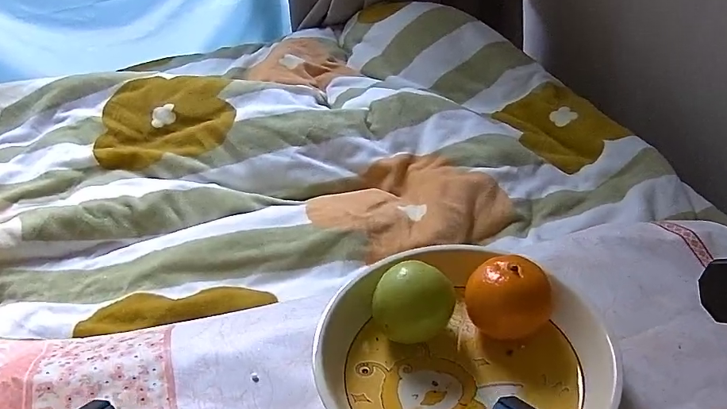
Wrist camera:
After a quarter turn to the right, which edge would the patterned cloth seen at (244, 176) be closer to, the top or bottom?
top
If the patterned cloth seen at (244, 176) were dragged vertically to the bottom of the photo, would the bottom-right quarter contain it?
no
